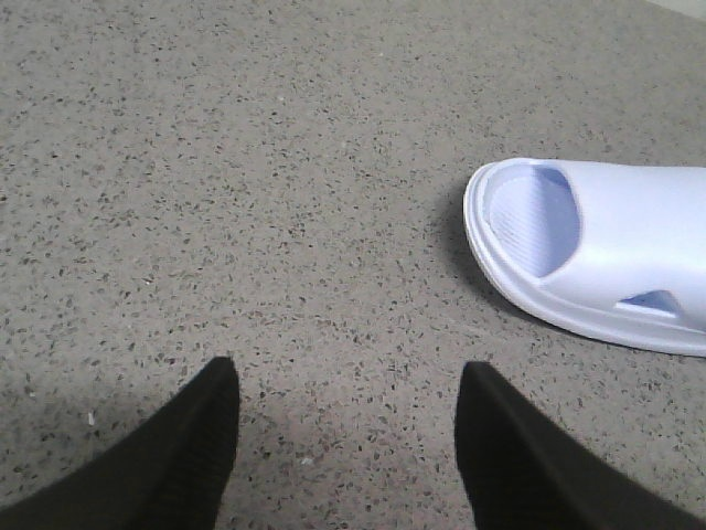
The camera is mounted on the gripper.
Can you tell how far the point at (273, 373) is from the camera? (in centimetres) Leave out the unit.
21.4
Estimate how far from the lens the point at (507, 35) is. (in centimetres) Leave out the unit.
40.4
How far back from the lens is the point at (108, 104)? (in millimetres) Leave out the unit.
264
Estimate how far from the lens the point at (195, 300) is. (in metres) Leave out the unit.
0.221
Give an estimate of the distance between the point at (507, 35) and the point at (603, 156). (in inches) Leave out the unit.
4.6
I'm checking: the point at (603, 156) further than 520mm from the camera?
nope
